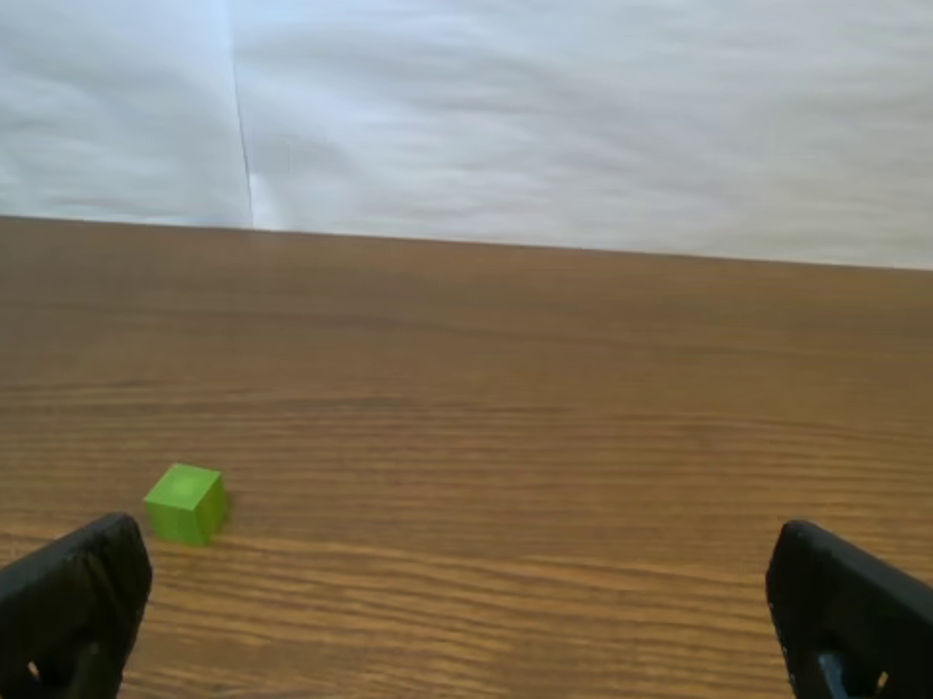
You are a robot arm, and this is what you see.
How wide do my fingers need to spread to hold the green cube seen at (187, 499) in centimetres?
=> 3.9
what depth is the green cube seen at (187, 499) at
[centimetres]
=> 29.9
